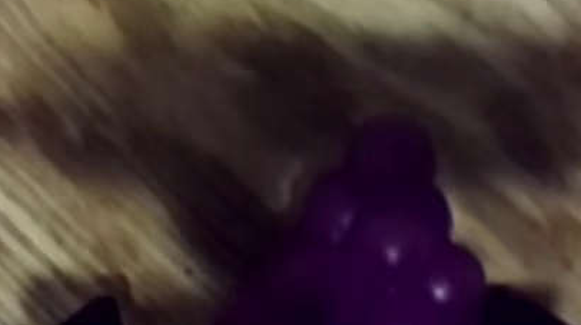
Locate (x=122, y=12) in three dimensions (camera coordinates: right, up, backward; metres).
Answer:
(-0.046, 0.041, -0.144)

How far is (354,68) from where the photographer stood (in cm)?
13.7

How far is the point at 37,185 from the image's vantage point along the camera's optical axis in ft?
0.537

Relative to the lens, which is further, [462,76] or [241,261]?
[241,261]

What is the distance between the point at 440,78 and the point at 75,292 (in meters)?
0.129

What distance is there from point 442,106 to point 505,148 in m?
0.020

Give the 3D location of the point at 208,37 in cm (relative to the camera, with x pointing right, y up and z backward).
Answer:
(-2.1, 3.2, -14.1)

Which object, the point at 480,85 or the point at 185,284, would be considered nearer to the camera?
the point at 480,85

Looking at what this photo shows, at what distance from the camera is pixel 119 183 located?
15.6cm

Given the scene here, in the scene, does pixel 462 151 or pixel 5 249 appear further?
pixel 5 249

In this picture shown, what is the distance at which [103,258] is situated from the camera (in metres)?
0.163

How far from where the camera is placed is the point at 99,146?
0.154m

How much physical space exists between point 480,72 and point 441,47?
0.011 metres

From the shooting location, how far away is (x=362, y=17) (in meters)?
0.133

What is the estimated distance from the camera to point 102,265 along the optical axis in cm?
16.4

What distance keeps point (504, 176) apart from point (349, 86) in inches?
1.82

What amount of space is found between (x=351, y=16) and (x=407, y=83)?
0.071 ft

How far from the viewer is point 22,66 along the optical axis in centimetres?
15.3

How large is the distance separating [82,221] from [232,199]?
0.051 meters

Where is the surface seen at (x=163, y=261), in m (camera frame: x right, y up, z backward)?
(-0.037, -0.029, -0.160)

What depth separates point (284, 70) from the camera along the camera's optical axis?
0.140 m
